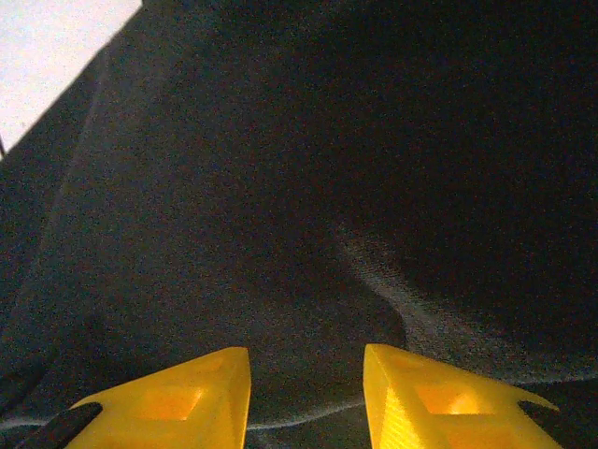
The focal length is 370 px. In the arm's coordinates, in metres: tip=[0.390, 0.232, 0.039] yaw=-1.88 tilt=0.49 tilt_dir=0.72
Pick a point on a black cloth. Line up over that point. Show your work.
Black cloth: pixel (302, 182)
Going straight down, the gripper lands at: (335, 328)
Gap right in the picture ≈ -0.009 m
Gap up in the picture ≈ 0.043 m
Picture right, in the arm's axes = (cos(yaw), sin(yaw)) = (cos(-1.88), sin(-1.88)) = (-0.304, -0.953)
Picture up, in the arm's axes = (-sin(yaw), cos(yaw)) = (0.953, -0.304)
Move = gap right × picture right + gap up × picture up = -0.009 × (-0.304, -0.953) + 0.043 × (0.953, -0.304) = (0.044, -0.004) m
Target = tip + move = (0.390, 0.232) + (0.044, -0.004) = (0.434, 0.228) m
Length of the move = √(0.044² + (-0.004)²) = 0.044 m
Lined up before moving (within 0.02 m)? 0.044 ≥ 0.02, so no
